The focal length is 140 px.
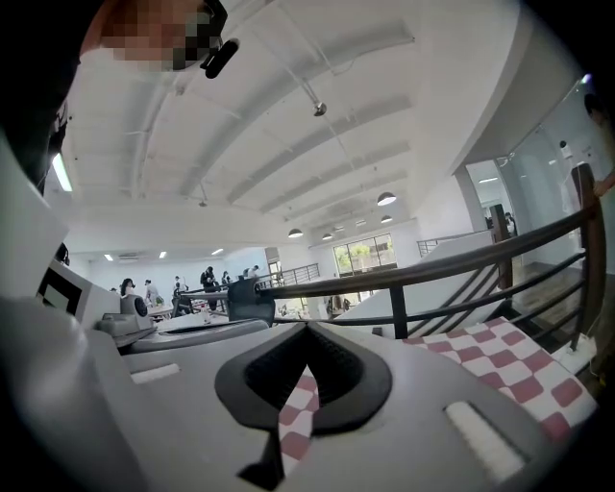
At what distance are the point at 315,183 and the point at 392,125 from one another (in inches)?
98.33

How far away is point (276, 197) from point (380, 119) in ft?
11.84

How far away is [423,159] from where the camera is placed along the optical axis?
2.60m

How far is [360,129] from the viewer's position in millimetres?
2459

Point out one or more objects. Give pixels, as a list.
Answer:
- cloth (508,365)

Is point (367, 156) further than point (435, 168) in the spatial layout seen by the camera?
Yes

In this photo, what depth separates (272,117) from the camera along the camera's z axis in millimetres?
1983

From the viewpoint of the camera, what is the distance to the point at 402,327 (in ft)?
1.79

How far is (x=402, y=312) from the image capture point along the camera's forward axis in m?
0.55

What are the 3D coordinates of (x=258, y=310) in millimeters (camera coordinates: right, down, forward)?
(-286, 359, 776)

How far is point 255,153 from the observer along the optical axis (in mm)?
2702

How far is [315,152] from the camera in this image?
120.09 inches

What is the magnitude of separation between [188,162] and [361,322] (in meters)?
3.81

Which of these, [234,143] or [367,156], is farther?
[367,156]

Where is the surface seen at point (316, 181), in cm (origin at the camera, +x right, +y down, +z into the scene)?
(23.3, -199.3, 408.9)

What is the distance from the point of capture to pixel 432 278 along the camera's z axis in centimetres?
49.4

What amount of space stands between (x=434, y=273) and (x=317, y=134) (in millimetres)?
3321

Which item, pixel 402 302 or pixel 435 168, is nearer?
pixel 402 302
